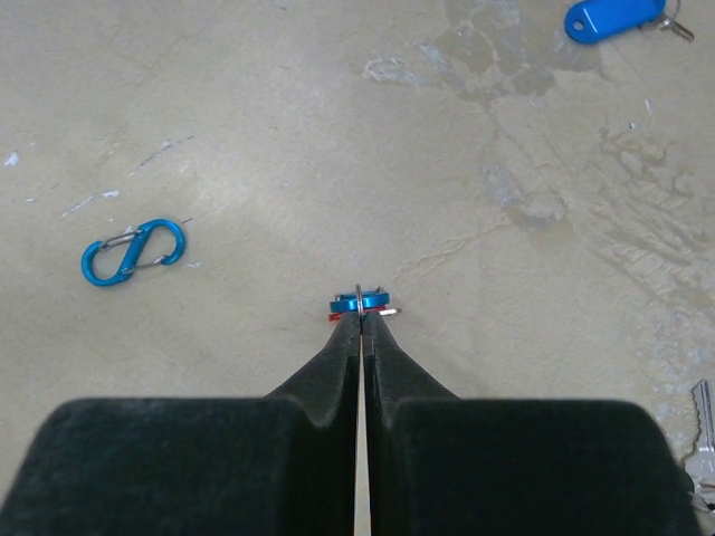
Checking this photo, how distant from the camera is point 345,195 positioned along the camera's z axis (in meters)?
0.21

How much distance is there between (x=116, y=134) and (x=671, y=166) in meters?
0.27

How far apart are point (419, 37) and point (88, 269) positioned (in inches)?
7.81

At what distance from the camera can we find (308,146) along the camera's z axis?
215mm

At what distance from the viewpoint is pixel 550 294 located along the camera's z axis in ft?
0.68

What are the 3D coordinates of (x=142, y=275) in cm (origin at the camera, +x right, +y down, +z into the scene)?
(-10.9, 0.1, 21.3)

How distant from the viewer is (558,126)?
0.21 m

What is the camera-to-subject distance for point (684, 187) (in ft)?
0.69

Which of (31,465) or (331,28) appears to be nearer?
(31,465)

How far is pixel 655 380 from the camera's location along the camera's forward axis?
0.20 metres

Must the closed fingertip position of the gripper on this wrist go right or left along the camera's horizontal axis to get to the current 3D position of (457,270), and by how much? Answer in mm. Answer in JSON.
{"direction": "right", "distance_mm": 45}

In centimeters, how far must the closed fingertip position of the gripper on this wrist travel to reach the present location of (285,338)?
7.2

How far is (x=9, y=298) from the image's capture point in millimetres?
214

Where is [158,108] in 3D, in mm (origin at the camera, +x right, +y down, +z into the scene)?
(-104, -83, 218)

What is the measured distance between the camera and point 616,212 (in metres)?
0.21

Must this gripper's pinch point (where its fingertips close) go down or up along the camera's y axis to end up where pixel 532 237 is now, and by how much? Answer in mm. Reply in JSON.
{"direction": "up", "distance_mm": 33}

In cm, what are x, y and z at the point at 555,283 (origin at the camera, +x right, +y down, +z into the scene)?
(9.1, 0.4, 20.8)

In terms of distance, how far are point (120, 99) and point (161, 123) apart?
25 mm

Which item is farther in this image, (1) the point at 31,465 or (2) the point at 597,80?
(2) the point at 597,80

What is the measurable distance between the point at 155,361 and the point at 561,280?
19.8 centimetres

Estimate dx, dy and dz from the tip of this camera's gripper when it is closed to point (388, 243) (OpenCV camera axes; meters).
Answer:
(0.012, -0.030, 0.062)

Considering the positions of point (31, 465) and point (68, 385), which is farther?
point (68, 385)

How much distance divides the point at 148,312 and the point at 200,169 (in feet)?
0.24

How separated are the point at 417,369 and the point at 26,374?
0.21m

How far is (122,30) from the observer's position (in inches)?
8.70
